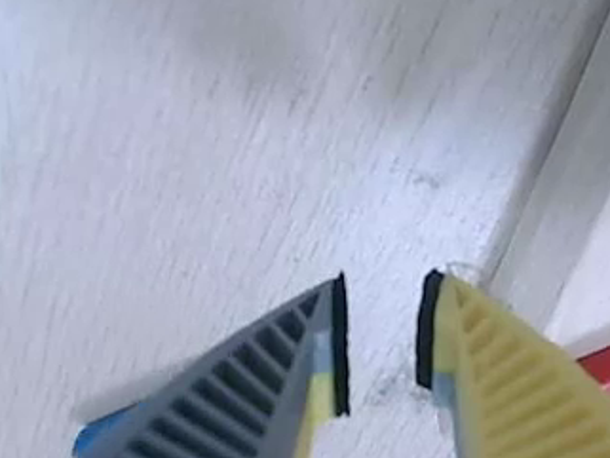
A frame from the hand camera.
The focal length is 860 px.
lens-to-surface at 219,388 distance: 4.0in.
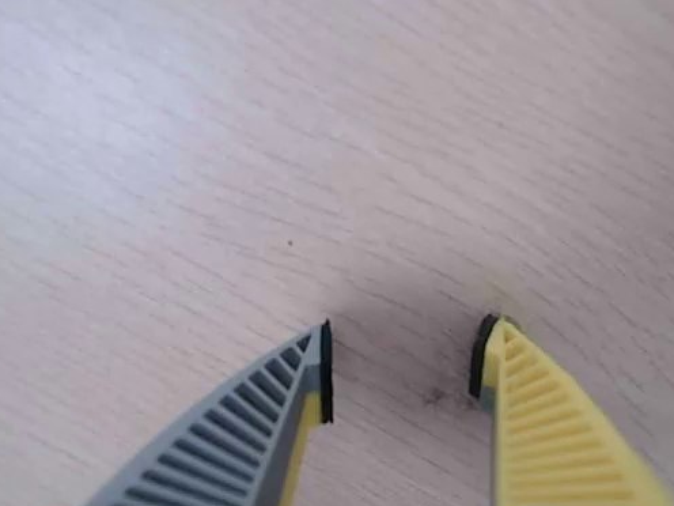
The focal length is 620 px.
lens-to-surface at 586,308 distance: 4.7in.
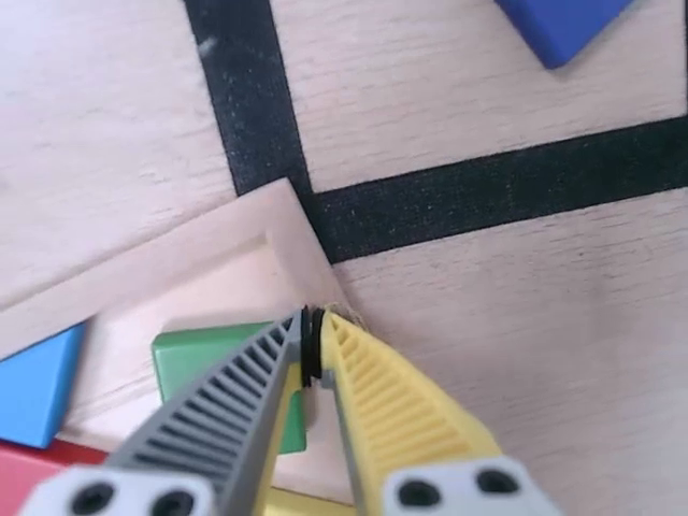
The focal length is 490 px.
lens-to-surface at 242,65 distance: 4.5in.
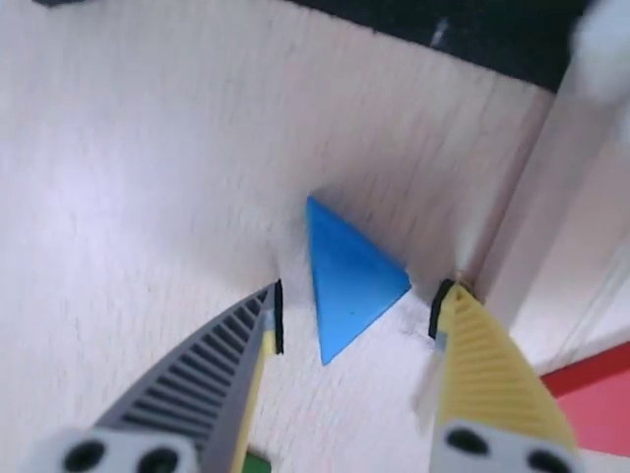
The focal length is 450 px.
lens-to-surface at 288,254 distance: 4.3in.
